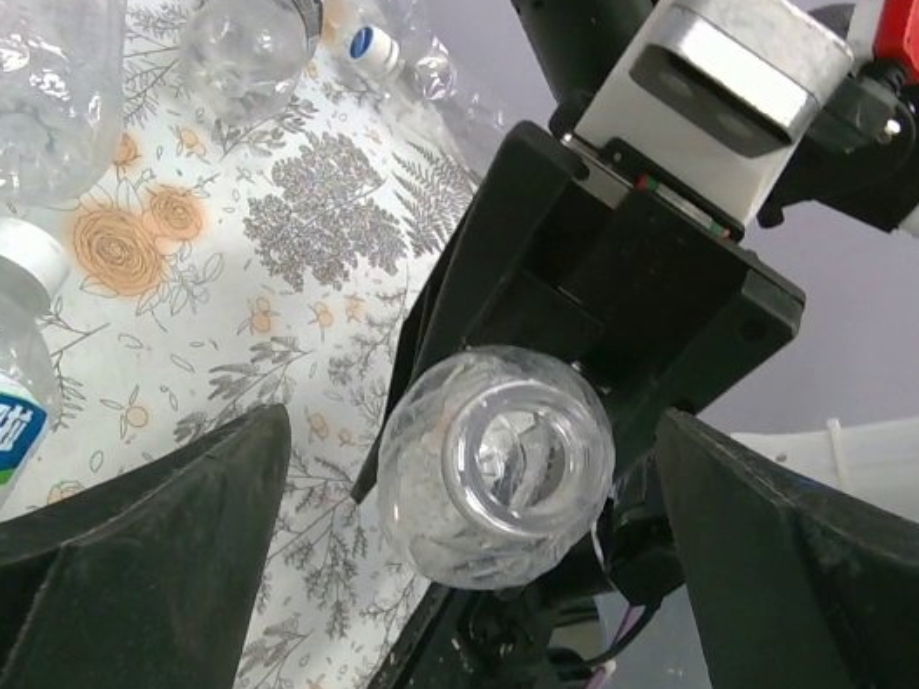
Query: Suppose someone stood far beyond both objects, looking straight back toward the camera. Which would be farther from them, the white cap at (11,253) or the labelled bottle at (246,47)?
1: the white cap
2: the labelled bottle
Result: 1
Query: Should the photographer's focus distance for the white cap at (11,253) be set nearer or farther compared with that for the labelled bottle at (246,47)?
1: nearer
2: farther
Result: 1
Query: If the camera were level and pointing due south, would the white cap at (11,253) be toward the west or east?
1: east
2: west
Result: 1
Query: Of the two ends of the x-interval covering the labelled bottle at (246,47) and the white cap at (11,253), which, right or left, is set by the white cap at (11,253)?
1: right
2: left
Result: 2
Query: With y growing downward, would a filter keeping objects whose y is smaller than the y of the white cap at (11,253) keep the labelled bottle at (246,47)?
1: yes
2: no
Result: 1
